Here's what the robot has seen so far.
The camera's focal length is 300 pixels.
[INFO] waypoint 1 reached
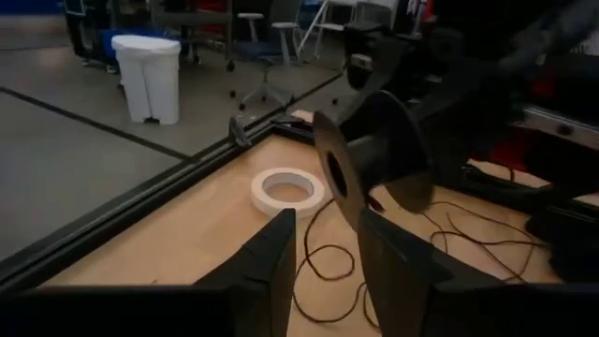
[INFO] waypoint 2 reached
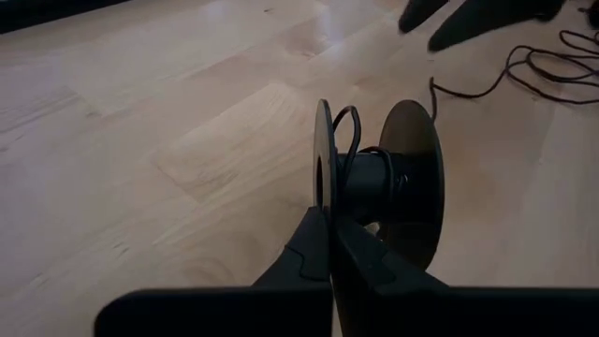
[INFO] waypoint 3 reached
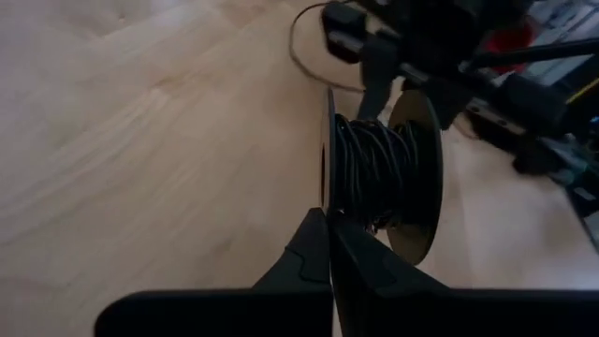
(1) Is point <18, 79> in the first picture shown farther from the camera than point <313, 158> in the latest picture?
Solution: yes
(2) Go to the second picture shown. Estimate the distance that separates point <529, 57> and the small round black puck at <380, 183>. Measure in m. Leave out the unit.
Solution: 0.28
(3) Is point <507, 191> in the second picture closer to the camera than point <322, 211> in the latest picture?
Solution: no
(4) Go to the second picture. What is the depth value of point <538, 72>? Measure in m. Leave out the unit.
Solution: 0.27
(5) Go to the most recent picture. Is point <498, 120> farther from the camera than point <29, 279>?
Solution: yes
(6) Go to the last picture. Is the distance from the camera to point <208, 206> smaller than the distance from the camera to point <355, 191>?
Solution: no
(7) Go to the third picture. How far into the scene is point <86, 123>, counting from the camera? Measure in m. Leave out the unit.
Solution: 0.15
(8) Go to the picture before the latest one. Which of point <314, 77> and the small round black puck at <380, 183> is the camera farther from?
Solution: point <314, 77>
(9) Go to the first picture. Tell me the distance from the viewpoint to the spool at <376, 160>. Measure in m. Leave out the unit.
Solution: 0.14
